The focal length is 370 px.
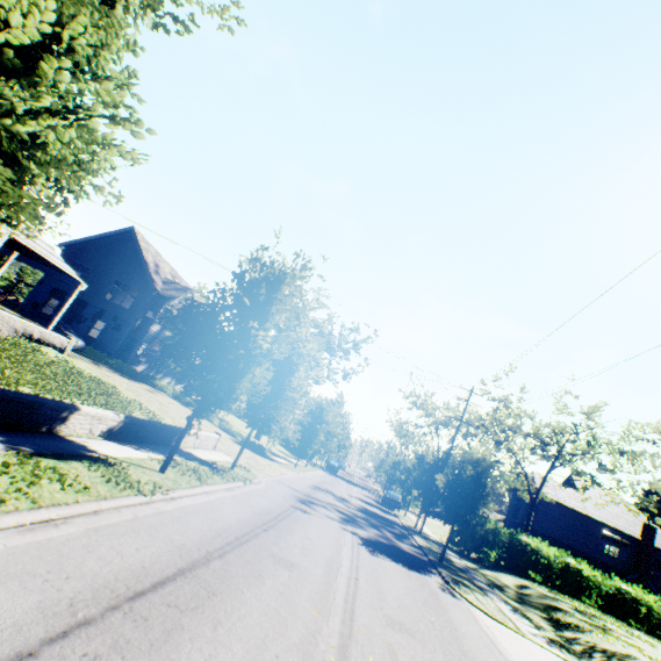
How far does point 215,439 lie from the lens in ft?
63.8

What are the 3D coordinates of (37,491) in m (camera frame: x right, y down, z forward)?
(-4.59, 2.55, 5.93)

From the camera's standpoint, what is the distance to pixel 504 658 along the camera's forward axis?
8.57 meters

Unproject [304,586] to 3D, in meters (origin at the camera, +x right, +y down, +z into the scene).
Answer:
(-0.51, 5.20, 7.39)

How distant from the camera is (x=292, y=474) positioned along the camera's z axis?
1026 inches

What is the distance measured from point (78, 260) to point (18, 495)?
35.4 meters

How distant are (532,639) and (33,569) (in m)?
14.0

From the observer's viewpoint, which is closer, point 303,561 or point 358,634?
point 358,634

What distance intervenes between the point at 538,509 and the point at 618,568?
8629mm

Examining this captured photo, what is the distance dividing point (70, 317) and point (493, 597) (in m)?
36.2

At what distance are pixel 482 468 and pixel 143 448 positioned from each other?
50.6 ft

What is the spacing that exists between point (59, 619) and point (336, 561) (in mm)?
7825

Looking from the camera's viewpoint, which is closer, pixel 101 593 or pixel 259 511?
pixel 101 593

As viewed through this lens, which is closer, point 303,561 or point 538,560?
point 303,561

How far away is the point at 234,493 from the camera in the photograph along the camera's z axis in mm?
12577

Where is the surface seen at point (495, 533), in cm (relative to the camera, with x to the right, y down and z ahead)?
(1281, 1581, 2781)

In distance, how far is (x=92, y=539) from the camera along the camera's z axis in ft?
18.1

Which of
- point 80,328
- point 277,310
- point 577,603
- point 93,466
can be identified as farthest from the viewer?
point 80,328

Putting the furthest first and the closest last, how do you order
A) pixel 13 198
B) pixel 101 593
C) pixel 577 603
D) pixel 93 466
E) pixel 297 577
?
pixel 577 603, pixel 93 466, pixel 297 577, pixel 101 593, pixel 13 198

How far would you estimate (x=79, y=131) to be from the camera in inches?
127

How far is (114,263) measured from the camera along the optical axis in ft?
113

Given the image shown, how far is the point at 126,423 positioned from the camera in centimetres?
1205

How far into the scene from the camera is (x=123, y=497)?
732 centimetres
